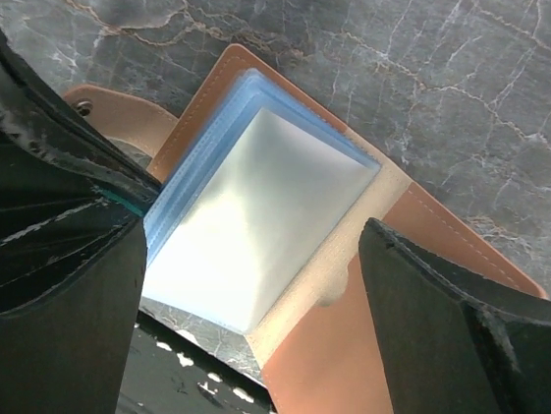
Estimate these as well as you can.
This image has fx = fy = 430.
**Robot, how far forward along the gripper's axis is the shiny top sleeve at [255, 207] from your fingertips?**
0.4 inches

**my fingertips and the brown cover at [324, 355]: how far apart?
(1) 5.9 inches
(2) 2.6 inches
(3) 3.9 inches**
(2)

